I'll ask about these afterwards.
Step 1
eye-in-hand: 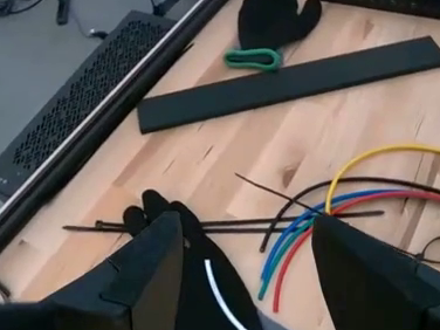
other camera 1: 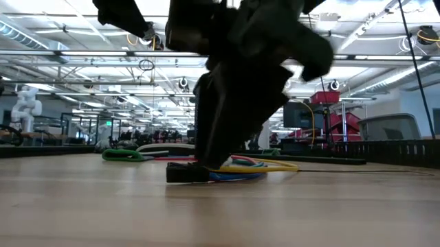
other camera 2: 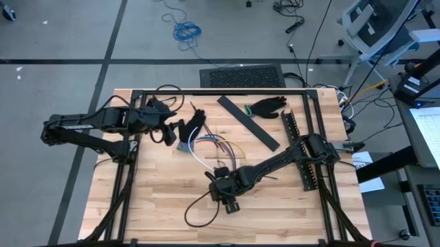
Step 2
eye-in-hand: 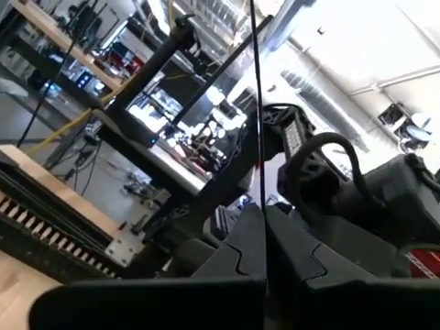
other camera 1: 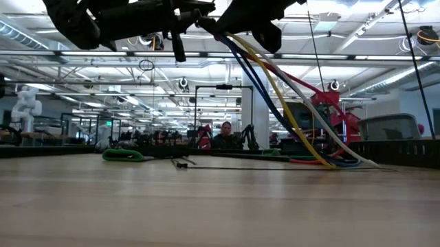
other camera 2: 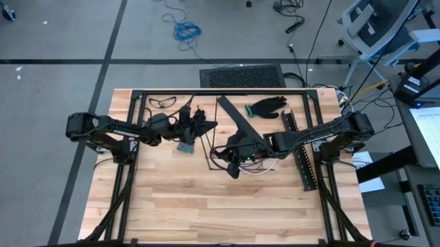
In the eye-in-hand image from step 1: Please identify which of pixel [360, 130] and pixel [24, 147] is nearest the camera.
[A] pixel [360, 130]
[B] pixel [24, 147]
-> [A]
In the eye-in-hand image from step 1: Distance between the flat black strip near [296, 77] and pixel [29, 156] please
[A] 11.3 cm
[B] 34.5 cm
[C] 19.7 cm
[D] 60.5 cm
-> [D]
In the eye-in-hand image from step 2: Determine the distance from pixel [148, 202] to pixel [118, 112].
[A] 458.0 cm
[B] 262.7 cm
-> [B]
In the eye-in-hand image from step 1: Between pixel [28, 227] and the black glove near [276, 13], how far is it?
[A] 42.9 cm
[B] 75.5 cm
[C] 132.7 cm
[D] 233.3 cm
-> [A]
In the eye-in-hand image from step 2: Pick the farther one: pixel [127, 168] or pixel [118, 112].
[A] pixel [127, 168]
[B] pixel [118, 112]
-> [A]
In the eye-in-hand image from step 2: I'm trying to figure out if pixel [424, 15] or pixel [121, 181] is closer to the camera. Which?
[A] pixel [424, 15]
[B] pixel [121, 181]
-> [A]
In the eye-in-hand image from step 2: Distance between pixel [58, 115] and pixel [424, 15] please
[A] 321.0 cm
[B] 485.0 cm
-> [A]
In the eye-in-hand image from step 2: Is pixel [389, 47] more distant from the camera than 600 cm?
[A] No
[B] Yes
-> [A]
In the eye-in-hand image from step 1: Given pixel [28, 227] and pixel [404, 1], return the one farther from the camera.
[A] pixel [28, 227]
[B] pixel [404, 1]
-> [B]
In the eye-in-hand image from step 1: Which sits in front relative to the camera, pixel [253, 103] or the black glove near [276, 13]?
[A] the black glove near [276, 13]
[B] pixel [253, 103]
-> [B]
